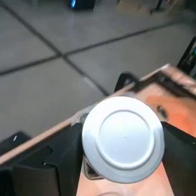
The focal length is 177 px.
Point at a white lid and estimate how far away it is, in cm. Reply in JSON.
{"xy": [123, 137], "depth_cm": 9.0}
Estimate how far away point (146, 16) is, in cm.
387.8
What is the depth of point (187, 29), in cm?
377.5
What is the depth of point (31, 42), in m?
2.417
